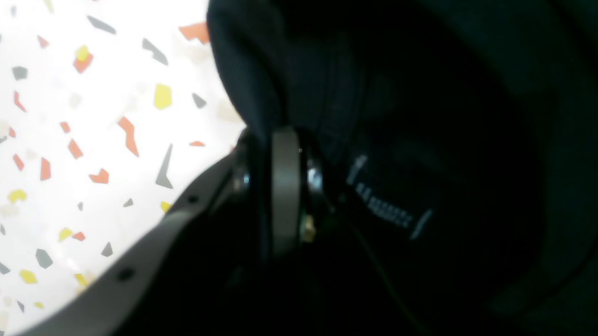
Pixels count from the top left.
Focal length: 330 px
Input: how far away is the spot at pixel (2, 181) from the camera in this shot
Output: 17 centimeters or so.
Input: how far away is the spot at pixel (193, 115) from the camera in this shot
Output: 14 centimeters or so.
Input: how far away is the spot at pixel (71, 124) from the camera in this shot
Output: 15 centimeters or so.
